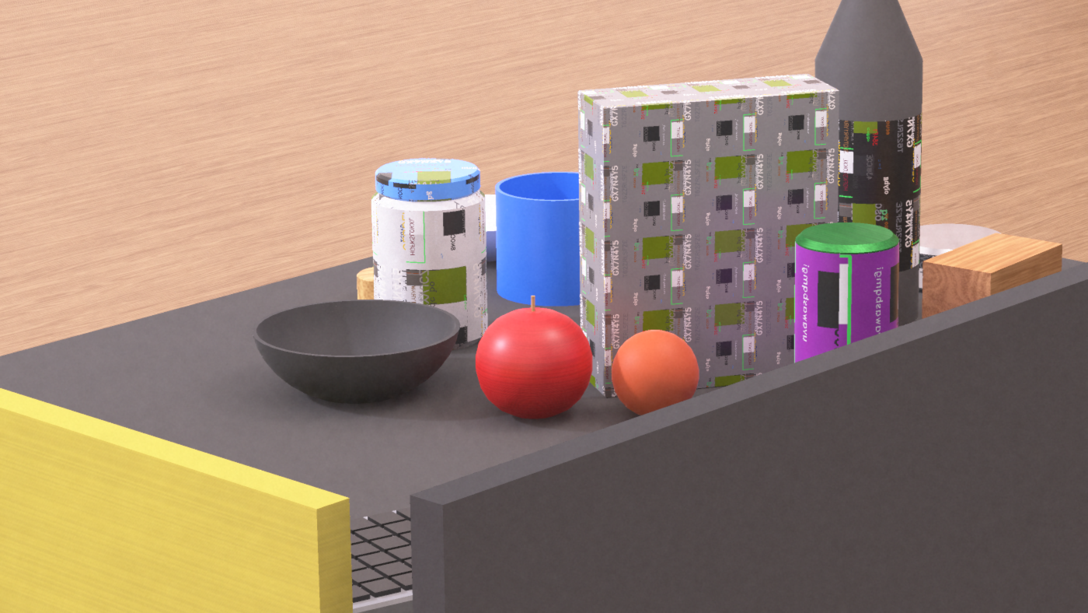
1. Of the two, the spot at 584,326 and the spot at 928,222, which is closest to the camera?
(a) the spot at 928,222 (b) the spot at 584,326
b
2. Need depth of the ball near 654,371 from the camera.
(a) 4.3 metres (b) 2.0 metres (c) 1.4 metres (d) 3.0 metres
b
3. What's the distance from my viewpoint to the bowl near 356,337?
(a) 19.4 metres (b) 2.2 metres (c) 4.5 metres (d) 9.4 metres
b
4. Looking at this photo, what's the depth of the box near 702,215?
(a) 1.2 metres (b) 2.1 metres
b
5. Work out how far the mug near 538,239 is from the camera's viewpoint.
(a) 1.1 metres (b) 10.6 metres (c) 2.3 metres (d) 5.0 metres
c
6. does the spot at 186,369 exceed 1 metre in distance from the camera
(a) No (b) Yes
b
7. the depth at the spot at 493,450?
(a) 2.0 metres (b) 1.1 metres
a
